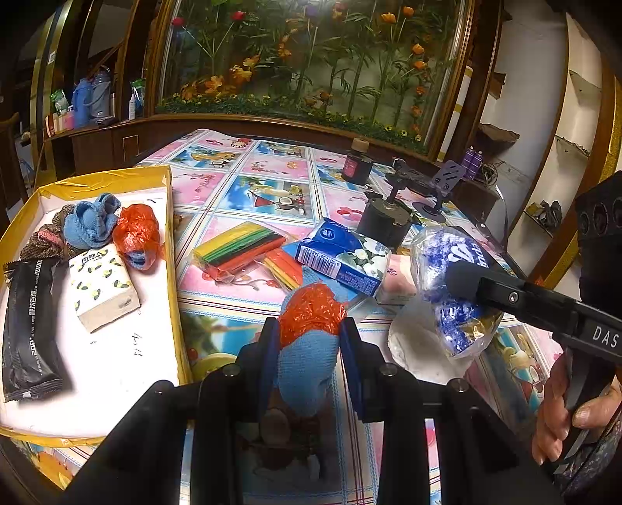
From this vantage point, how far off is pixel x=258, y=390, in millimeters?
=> roughly 71 mm
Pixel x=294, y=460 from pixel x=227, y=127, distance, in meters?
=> roughly 1.404 m
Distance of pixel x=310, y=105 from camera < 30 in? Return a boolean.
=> false
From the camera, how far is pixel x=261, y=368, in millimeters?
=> roughly 79 mm
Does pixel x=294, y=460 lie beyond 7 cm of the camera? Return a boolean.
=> true
